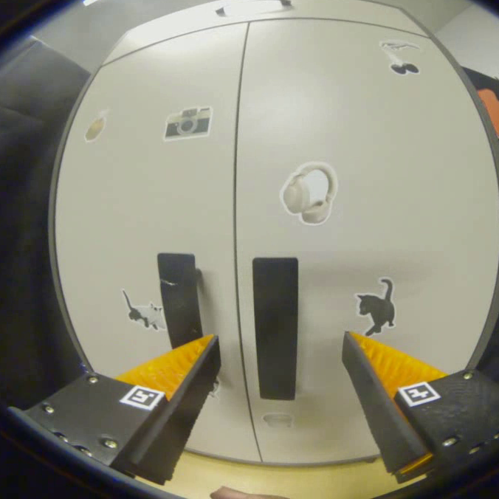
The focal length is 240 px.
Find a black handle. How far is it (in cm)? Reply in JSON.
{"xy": [273, 269], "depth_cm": 15.9}
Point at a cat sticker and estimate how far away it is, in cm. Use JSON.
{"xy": [375, 305], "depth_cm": 18.7}
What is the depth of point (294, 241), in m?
0.189
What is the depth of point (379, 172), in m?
0.179
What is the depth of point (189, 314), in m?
0.166
